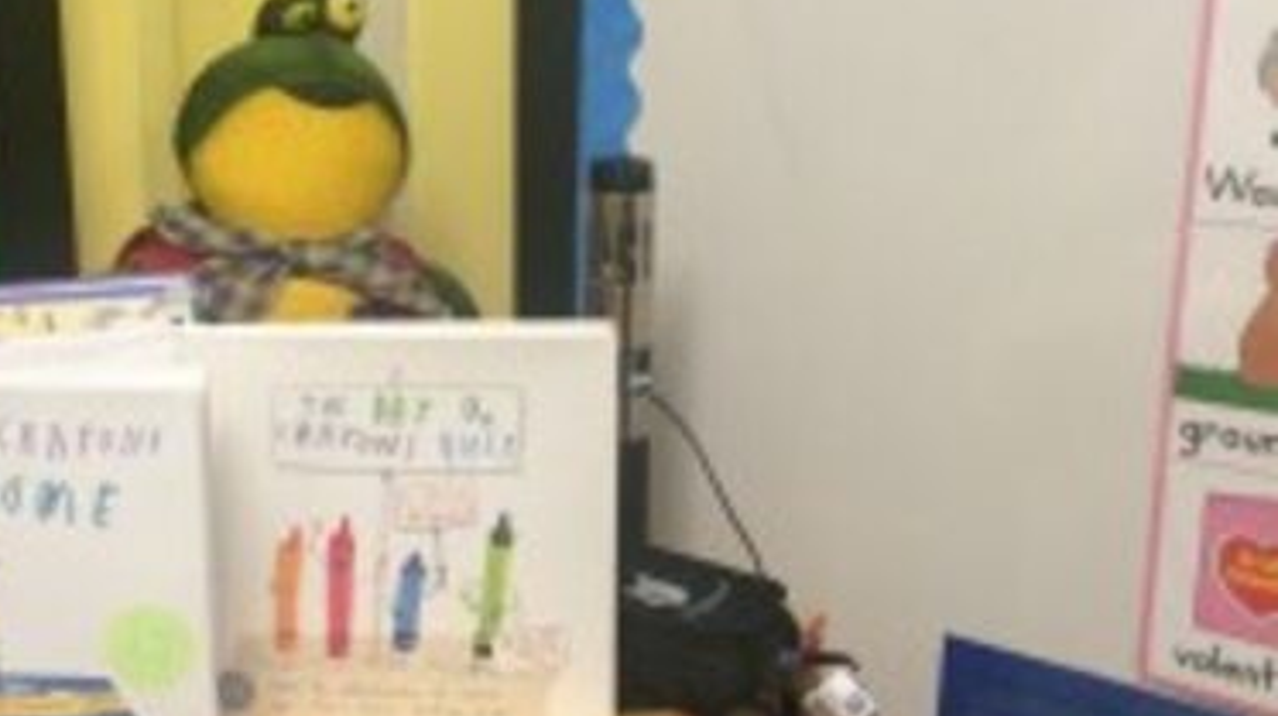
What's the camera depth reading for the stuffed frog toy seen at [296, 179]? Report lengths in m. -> 2.04
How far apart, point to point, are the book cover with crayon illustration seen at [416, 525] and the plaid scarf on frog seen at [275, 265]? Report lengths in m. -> 0.33
